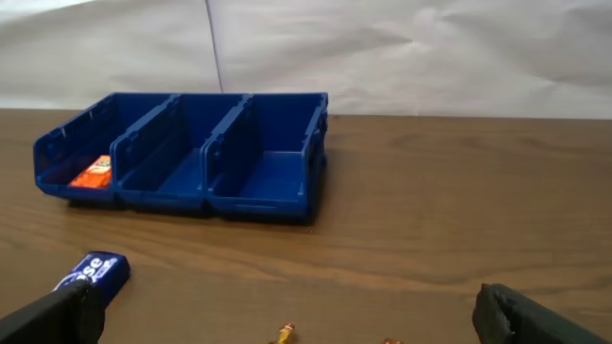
(1) How far should you strafe to line up with the binned orange box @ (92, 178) (millimetres)?
Solution: 227 millimetres to the left.
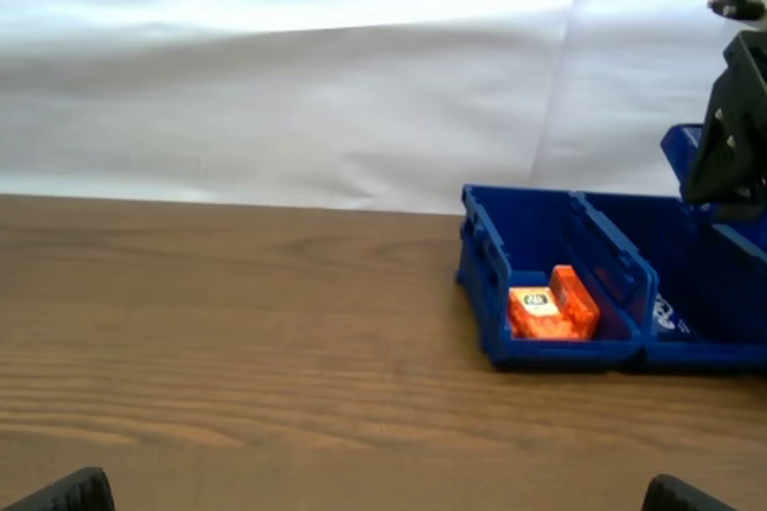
(2) How far should you strafe to line up with the binned orange box @ (552, 312) (millimetres)?
Solution: 116 millimetres to the right.
